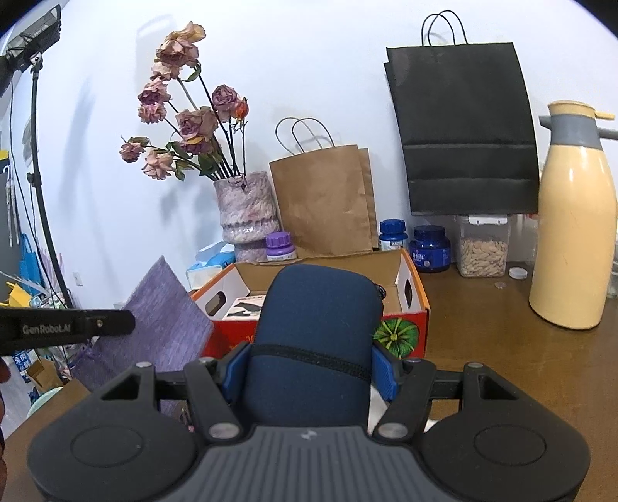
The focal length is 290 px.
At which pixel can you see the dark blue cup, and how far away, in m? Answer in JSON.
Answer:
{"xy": [315, 340], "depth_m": 0.120}

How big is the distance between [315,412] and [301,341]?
31 millimetres

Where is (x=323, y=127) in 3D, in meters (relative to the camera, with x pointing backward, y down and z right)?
(-0.567, -0.331, 0.029)

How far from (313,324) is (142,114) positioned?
0.656 m

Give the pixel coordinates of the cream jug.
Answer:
(572, 232)

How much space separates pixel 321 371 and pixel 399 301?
363 millimetres

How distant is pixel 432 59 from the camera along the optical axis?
362 millimetres

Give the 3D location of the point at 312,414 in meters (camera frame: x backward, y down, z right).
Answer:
(-0.103, 0.053, 0.001)

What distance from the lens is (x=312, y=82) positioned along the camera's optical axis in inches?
20.91

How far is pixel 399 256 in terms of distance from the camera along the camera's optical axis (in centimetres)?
48.2

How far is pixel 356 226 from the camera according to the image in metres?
0.556

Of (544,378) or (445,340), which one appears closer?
(544,378)

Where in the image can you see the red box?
(410,313)

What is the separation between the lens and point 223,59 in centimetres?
55.7

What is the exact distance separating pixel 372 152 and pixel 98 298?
4.622 feet

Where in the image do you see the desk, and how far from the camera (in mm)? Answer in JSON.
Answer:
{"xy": [498, 348], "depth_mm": 291}

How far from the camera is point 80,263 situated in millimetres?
1129

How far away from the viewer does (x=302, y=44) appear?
19.48 inches

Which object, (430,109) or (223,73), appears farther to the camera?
(223,73)

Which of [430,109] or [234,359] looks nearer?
[234,359]

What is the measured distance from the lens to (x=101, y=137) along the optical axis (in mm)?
787
